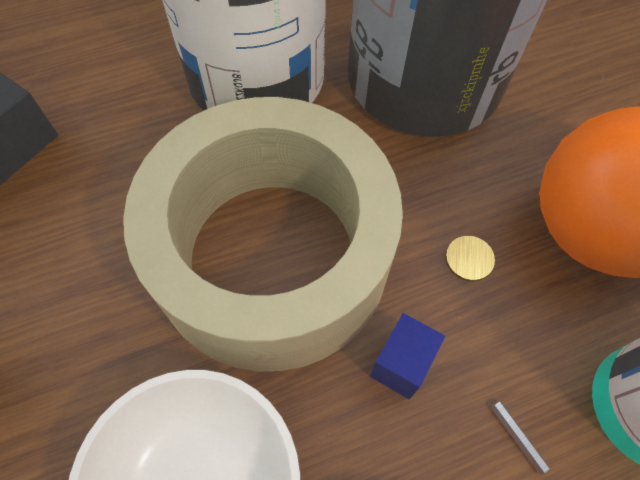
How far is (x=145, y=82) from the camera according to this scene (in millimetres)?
306

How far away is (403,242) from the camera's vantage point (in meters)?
0.264

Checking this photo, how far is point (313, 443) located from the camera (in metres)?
0.224

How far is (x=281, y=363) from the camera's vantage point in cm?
22.5

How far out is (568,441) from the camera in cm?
22.5

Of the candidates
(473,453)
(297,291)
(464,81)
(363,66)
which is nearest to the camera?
(297,291)

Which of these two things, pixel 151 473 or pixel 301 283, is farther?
pixel 301 283

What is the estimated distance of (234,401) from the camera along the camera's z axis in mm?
215

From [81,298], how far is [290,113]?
126 millimetres

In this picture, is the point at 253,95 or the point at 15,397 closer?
the point at 15,397

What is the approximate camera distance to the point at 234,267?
0.845ft

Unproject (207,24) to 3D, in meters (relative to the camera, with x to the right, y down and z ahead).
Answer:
(-0.047, -0.089, 0.228)

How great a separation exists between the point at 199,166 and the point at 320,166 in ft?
0.174

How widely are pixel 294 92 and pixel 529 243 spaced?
0.447ft

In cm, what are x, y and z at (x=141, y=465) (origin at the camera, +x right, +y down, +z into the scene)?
(-7.0, 8.8, 21.4)

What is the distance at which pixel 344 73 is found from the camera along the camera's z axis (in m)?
0.311

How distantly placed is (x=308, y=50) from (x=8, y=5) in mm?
204
